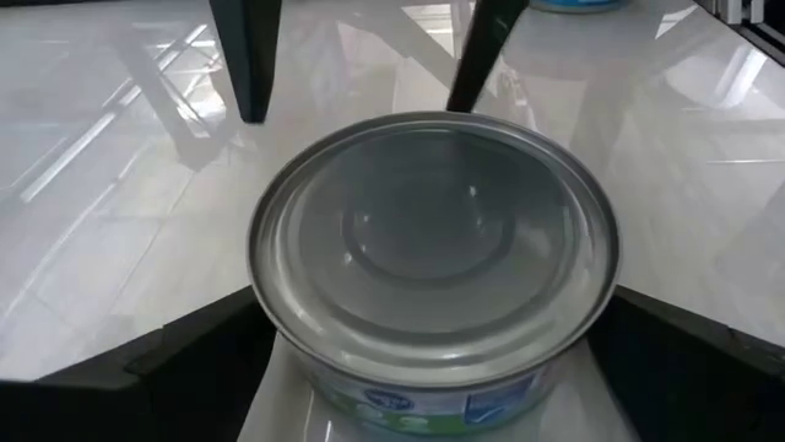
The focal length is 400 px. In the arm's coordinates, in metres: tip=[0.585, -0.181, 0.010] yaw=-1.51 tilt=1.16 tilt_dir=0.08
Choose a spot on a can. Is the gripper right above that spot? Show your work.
Can: at (434, 231)
Spot straight below the gripper: (432, 294)
Error right in the picture ≈ 0.000 m
Error up in the picture ≈ 0.002 m
Picture right, in the arm's axes = (cos(yaw), sin(yaw)) = (cos(-1.51), sin(-1.51)) = (0.061, -0.998)
Picture up, in the arm's axes = (-sin(yaw), cos(yaw)) = (0.998, 0.061)
Move = error right × picture right + error up × picture up = 0.000 × (0.061, -0.998) + 0.002 × (0.998, 0.061) = (0.002, 0.000) m
New position = tip + move = (0.585, -0.181) + (0.002, 0.000) = (0.587, -0.181) m
Length of the move = √(0.002² + 0.000²) = 0.002 m
Lined up (within 0.02 m)? 0.002 < 0.02, so yes
